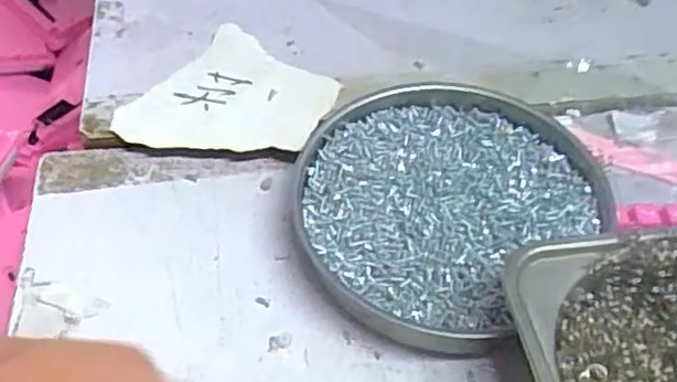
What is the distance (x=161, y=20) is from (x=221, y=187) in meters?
0.123

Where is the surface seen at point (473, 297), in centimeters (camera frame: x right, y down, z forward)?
(5.6, 4.4, 29.8)

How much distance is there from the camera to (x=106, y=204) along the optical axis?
34.1 cm

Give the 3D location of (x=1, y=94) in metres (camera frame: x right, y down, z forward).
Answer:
(-0.405, -0.116, 0.866)

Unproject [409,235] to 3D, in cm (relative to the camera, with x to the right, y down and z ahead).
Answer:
(3.2, 2.0, 32.2)

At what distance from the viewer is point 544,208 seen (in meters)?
0.323

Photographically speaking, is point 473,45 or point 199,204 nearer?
point 199,204

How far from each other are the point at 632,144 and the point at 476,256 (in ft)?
0.382

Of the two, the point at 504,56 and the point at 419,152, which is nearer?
the point at 419,152

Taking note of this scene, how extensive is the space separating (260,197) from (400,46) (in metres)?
0.124

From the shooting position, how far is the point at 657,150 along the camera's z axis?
0.361m

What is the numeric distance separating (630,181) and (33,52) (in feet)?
2.477

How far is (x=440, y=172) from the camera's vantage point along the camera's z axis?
13.46 inches

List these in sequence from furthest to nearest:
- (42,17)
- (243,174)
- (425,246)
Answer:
(42,17) → (243,174) → (425,246)

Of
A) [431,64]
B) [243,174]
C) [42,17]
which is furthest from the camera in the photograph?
[42,17]

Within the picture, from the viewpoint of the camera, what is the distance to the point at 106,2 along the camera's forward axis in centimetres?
41.7

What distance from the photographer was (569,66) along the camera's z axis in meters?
0.390

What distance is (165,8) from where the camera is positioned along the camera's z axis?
0.415 metres

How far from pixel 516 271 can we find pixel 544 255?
0.043 ft

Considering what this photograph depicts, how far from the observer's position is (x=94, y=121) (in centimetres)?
35.8

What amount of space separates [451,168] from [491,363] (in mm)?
97

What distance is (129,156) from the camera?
13.84 inches
